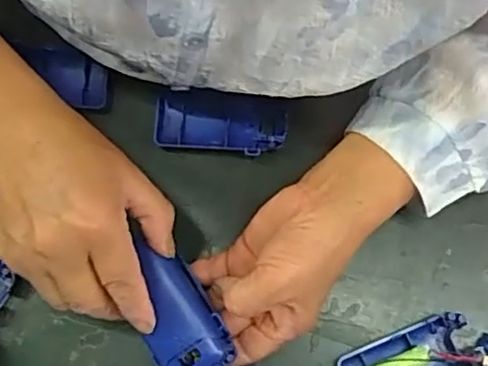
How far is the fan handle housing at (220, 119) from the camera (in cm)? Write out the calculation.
Edge pixels: (156, 116), (287, 128)
Real span ≈ 9.8 cm
Span in the image = sqrt((287 - 156)^2 + (128 - 116)^2) = 132 px
Focal length ≈ 610 px
Depth = focal length * real span / span in the image = 610 * 9.8 / 132 = 45.3 cm
